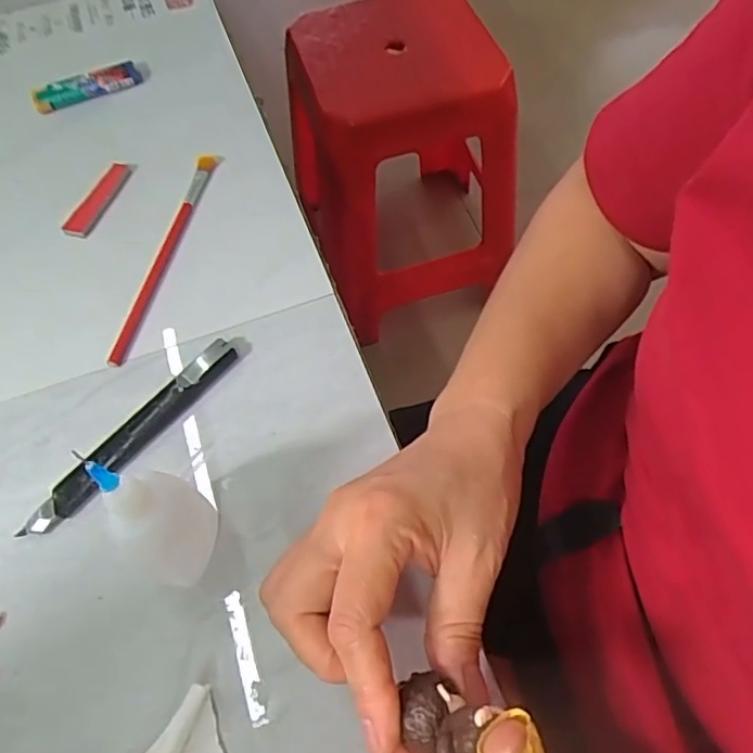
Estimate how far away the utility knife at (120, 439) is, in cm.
33.6
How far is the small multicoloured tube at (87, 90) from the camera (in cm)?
48.0
